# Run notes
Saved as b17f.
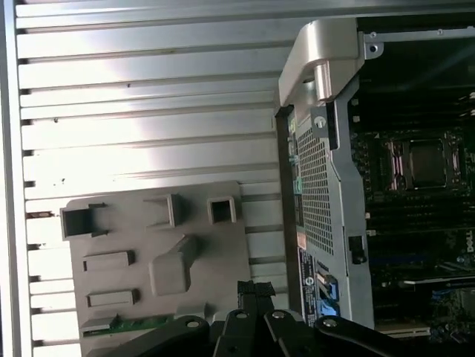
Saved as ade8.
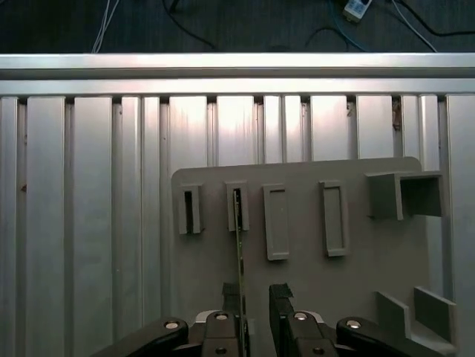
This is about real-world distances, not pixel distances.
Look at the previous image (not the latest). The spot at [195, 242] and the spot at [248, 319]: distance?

Looks like 257 millimeters.

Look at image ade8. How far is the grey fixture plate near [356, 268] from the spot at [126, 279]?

Somewhere around 188 millimeters.

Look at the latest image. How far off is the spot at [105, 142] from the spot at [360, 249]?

Close to 230 millimeters.

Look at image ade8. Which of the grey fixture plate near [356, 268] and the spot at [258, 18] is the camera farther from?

The spot at [258, 18].

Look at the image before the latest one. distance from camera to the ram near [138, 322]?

I'd estimate 353 millimeters.

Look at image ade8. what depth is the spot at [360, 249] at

Approximately 239 millimeters.

